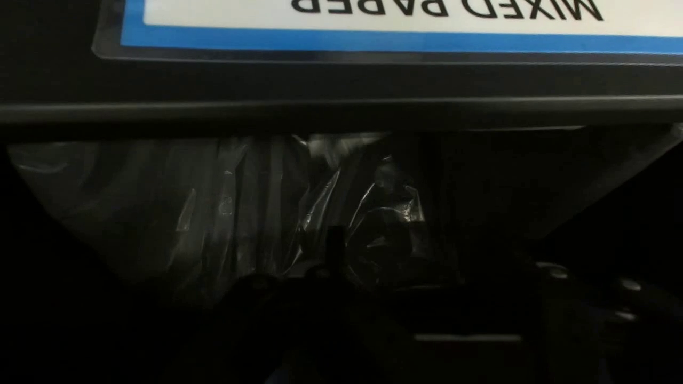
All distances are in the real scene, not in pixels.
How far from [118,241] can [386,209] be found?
0.336 meters

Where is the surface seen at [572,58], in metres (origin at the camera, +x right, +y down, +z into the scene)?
(0.098, -0.058, 0.168)

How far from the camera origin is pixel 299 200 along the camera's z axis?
518 mm

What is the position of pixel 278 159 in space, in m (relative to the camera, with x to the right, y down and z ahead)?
(-0.088, -0.047, 0.531)

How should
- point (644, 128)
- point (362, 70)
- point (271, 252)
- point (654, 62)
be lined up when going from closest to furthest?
point (362, 70) → point (654, 62) → point (644, 128) → point (271, 252)

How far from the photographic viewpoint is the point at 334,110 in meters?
0.140

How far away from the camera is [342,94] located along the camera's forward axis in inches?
5.49

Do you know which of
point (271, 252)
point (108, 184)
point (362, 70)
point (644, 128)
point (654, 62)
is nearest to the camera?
point (362, 70)

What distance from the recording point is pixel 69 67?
0.125 metres

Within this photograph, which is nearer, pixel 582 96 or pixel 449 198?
pixel 582 96

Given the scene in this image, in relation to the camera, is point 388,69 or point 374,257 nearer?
point 388,69

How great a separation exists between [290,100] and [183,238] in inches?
11.34

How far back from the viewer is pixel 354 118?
14.4 cm

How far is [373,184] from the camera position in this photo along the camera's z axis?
0.526 metres

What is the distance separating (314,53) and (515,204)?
12.75 inches

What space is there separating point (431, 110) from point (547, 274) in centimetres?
7.0

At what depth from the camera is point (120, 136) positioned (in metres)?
0.133

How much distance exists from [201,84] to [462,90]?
0.095 metres

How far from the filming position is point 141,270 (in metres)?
0.321

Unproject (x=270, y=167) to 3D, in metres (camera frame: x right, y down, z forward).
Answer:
(-0.098, -0.036, 0.525)

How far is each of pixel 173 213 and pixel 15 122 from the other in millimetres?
232

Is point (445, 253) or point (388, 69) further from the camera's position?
point (445, 253)

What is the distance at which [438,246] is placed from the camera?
529 millimetres
